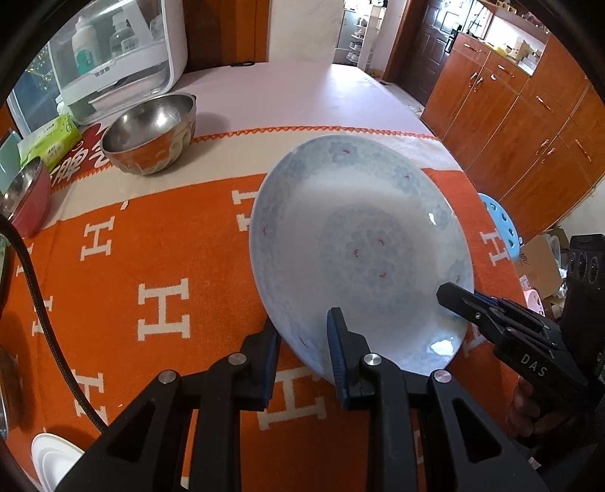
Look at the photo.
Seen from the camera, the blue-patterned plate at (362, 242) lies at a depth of 16.3 centimetres.
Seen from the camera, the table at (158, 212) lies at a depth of 18.4 centimetres.
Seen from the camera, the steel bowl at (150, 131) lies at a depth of 19.3 centimetres.
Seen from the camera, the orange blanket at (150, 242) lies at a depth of 17.0 centimetres.
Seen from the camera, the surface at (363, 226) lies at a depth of 16.7 centimetres.
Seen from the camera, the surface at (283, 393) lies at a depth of 13.5 centimetres.
